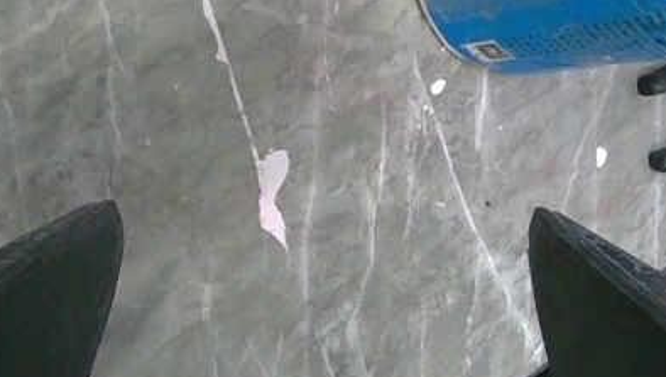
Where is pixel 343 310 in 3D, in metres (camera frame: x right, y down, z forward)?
(0.004, 0.043, 0.267)

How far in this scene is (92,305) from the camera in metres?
0.136

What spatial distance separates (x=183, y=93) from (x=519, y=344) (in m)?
0.184

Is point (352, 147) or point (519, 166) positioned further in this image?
point (519, 166)

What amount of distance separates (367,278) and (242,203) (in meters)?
0.059

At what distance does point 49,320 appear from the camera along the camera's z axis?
0.384ft

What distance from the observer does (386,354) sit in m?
0.279

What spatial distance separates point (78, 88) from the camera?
212mm

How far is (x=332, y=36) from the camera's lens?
25.9 cm

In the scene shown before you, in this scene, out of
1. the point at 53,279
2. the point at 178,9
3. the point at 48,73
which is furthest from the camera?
the point at 178,9

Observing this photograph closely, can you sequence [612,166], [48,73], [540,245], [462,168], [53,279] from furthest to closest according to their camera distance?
[612,166] > [462,168] > [48,73] > [540,245] > [53,279]

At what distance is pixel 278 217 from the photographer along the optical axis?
0.250 m

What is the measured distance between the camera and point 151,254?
0.743ft

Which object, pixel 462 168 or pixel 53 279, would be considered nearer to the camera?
pixel 53 279

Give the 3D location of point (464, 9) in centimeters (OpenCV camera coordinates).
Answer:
(4.8, -6.5, 26.0)

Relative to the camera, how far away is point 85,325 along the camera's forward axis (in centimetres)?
13.3

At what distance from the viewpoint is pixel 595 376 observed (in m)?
0.111

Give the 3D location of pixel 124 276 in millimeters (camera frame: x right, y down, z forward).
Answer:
(-62, 26, 222)

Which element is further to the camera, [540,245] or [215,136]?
[215,136]

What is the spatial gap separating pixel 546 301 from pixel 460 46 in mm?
162

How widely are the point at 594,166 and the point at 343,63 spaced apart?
0.148 m

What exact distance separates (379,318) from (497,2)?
12.2cm

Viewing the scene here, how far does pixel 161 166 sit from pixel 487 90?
0.144 metres
